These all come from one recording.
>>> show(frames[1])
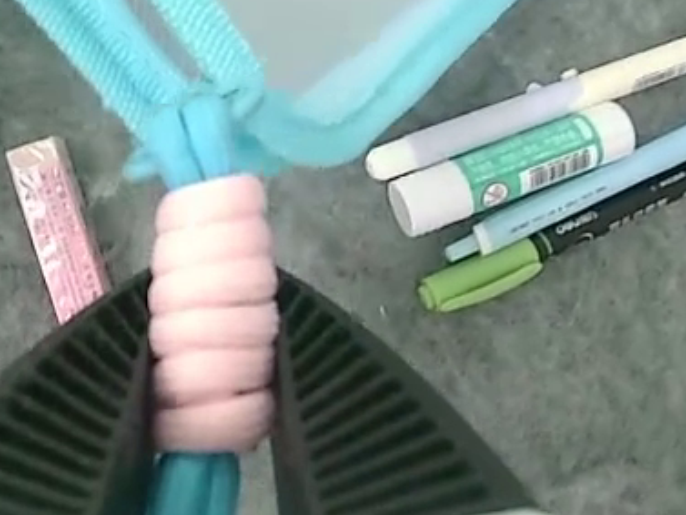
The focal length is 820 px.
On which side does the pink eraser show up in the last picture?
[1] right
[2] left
[2] left
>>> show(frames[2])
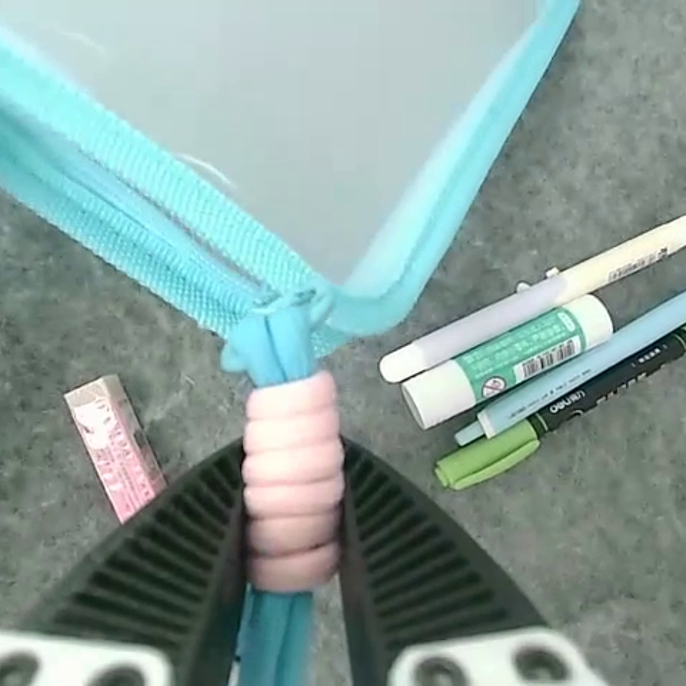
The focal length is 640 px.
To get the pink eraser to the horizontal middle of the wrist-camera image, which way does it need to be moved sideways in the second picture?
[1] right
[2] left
[1] right
